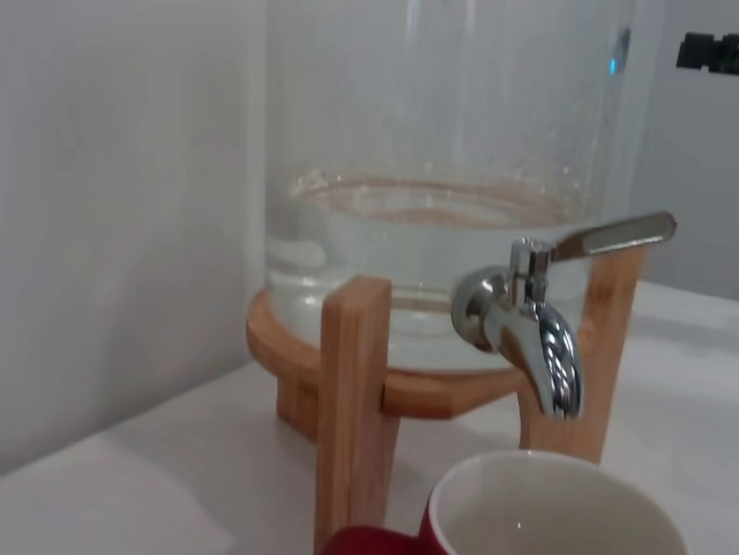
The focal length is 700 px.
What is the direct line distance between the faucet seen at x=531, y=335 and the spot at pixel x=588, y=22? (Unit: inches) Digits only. 4.7
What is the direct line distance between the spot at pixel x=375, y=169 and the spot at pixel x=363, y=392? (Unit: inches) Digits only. 4.0
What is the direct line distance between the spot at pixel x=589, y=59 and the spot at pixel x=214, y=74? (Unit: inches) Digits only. 9.0
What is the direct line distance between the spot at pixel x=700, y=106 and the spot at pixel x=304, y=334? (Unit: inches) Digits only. 37.7
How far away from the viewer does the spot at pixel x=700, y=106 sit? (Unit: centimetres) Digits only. 104.6
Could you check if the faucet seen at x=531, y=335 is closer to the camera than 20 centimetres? no
